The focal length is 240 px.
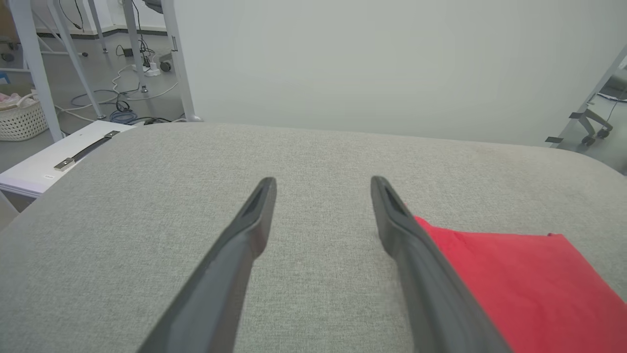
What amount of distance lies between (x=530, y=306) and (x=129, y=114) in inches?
58.81

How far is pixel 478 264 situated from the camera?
219mm

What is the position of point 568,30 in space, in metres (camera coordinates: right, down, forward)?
(0.637, -0.341, 0.549)

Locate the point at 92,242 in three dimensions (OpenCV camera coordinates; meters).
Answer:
(-0.225, 0.077, 0.235)

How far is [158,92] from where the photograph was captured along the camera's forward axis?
140.5 centimetres

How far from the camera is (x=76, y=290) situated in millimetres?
198

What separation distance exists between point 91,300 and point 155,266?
5.3 cm

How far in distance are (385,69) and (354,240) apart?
20.19 inches

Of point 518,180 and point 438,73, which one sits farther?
point 438,73

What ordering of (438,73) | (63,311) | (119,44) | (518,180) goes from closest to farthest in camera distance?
(63,311) → (518,180) → (438,73) → (119,44)

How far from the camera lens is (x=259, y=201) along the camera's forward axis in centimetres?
9.0

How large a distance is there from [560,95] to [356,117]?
594 mm

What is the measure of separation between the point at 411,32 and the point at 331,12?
196 millimetres

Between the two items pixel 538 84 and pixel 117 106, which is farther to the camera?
pixel 117 106

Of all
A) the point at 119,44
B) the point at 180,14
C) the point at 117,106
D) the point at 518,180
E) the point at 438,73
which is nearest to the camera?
the point at 518,180

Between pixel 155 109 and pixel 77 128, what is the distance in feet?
1.107

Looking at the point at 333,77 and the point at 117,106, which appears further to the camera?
the point at 117,106

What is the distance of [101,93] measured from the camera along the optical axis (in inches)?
52.31

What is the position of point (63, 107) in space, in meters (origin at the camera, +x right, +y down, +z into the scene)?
(-1.288, -0.313, 1.176)

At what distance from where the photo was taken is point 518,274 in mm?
210

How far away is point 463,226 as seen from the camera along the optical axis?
289 millimetres

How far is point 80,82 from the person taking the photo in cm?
143.8

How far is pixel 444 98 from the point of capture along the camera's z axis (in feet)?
2.191
